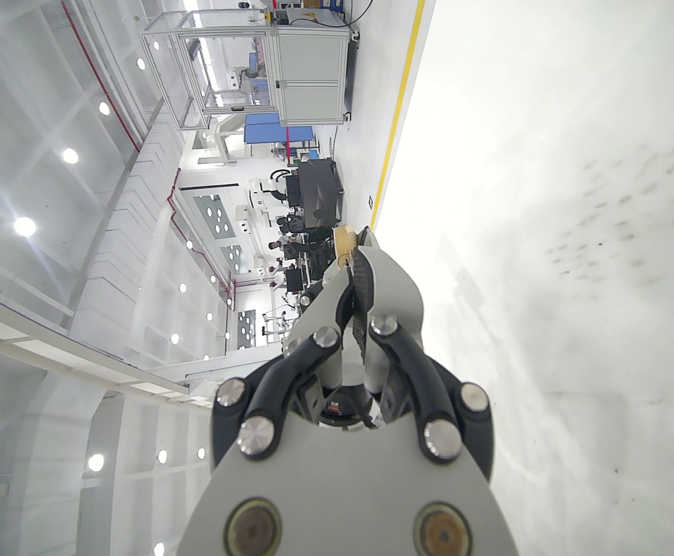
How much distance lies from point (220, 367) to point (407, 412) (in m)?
5.192

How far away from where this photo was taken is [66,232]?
266.8 centimetres

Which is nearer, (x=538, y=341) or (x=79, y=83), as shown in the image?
(x=538, y=341)

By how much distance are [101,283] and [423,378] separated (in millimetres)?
4002

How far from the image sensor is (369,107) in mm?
2415

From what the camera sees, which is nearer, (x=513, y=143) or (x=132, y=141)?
(x=513, y=143)

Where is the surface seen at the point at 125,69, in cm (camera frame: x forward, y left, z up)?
(348.1, 328.3, 300.8)

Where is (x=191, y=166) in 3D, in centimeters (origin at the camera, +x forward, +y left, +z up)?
(493.2, 295.6, 200.3)

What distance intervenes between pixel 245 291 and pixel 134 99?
4.532 metres

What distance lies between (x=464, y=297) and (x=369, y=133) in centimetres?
262.7

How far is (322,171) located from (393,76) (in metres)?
2.561

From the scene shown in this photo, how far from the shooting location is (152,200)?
3.801 m

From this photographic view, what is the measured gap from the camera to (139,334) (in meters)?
3.336

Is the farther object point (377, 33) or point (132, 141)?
point (132, 141)

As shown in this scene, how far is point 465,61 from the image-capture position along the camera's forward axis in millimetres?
259

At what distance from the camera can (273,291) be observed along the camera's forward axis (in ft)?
21.724

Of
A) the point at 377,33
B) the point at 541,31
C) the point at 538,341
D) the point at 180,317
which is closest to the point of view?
the point at 541,31

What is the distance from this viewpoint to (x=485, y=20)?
22.1cm

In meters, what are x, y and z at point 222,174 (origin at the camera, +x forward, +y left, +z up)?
(5.032, 2.349, 1.863)

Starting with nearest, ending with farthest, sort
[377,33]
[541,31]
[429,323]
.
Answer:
[541,31]
[429,323]
[377,33]

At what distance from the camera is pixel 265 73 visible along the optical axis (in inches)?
112.10

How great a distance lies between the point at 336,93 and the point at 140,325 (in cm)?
401.3

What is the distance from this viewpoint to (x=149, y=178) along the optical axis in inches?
146.71
